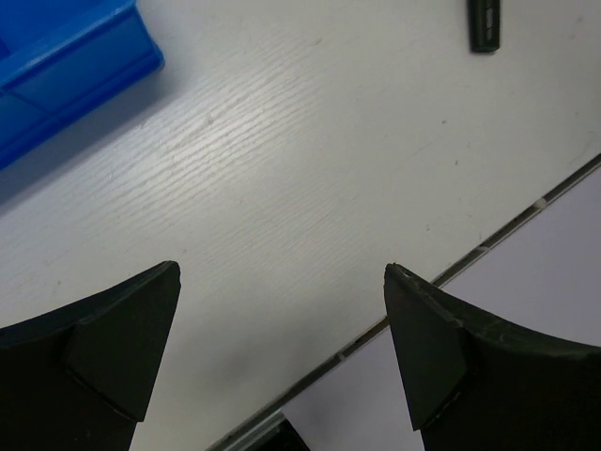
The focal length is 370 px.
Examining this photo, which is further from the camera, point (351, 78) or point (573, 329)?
point (573, 329)

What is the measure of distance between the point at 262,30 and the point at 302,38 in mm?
31

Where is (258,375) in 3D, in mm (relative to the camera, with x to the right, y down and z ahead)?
(-27, 112, 281)

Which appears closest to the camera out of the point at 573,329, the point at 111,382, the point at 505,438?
the point at 505,438

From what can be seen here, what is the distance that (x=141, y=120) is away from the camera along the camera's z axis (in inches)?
10.51

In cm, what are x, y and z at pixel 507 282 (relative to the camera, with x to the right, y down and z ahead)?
(18.0, 4.5, 30.7)

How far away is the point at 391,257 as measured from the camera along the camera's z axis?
0.29 meters

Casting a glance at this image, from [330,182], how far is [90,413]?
0.23m

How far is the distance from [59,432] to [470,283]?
0.978 ft

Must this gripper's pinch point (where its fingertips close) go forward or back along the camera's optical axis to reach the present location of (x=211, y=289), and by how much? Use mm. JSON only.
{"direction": "forward", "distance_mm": 126}

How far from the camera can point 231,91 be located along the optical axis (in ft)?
0.91

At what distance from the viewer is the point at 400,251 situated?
296 millimetres

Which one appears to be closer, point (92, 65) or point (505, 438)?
point (505, 438)

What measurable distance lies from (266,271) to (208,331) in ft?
0.20

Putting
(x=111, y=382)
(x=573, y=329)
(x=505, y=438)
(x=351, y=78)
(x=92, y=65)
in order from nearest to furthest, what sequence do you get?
(x=505, y=438), (x=111, y=382), (x=92, y=65), (x=351, y=78), (x=573, y=329)

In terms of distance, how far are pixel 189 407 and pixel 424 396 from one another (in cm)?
22.4

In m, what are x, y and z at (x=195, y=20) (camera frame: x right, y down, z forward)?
(-0.073, -0.155, 0.272)

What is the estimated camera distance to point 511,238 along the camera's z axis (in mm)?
307

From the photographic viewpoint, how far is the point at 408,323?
4.60 inches

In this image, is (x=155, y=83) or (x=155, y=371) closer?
(x=155, y=371)

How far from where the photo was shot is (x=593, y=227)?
31.8 cm

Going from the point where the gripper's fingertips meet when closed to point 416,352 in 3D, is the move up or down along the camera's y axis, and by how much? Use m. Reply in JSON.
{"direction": "down", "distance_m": 0.020}

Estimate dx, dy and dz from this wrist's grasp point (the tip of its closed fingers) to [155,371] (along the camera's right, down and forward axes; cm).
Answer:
(-4.2, 3.2, -2.3)

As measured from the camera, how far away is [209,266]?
0.28 m

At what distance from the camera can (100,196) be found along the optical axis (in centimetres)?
26.4

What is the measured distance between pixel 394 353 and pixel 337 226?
0.365 ft

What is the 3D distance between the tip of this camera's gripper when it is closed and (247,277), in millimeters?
134
